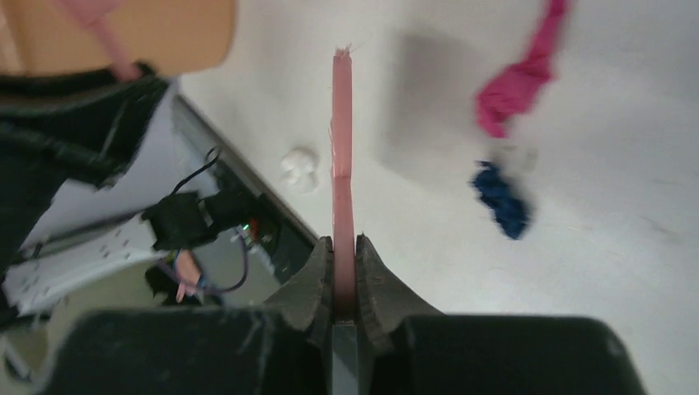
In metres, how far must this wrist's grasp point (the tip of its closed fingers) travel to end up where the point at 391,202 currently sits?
0.210

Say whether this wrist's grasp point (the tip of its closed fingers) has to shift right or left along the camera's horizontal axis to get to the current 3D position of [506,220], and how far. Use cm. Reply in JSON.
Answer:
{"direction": "right", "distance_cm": 11.6}

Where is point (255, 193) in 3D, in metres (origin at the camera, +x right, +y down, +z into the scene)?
(-0.150, -0.011, 0.562)

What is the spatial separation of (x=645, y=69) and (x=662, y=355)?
6.86 inches

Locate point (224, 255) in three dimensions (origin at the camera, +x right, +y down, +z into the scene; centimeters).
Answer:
(-26.7, 11.7, 75.7)

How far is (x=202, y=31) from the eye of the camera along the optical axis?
0.451 meters

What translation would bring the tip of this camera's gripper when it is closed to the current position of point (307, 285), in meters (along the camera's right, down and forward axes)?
(-0.010, 0.004, -0.058)

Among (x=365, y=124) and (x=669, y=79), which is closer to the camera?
(x=669, y=79)

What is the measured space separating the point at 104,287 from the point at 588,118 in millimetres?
3137

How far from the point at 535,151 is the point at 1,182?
14.27 inches

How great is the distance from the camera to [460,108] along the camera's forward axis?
27.2cm

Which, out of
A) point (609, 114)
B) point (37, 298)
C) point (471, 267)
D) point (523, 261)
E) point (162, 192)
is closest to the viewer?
point (609, 114)

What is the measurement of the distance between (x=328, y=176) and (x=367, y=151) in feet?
0.245

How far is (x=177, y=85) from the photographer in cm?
68.7

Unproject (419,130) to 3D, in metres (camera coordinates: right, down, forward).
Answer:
(0.059, -0.060, 0.306)

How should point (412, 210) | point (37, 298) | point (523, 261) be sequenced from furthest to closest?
point (37, 298)
point (412, 210)
point (523, 261)

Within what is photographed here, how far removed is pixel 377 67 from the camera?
31.8 cm

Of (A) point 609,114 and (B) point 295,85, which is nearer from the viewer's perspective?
(A) point 609,114

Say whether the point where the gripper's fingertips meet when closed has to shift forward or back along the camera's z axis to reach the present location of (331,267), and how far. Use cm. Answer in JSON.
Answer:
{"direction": "back", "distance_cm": 4.2}

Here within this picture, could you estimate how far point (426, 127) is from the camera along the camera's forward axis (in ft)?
0.982

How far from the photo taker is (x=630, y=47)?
0.190 meters

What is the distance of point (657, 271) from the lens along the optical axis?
21.0 centimetres

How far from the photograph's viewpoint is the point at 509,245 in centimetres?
27.5

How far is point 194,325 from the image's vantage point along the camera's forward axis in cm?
3.4

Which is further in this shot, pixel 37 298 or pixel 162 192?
pixel 162 192

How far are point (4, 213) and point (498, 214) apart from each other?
35.5 cm

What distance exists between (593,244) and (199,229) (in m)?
0.478
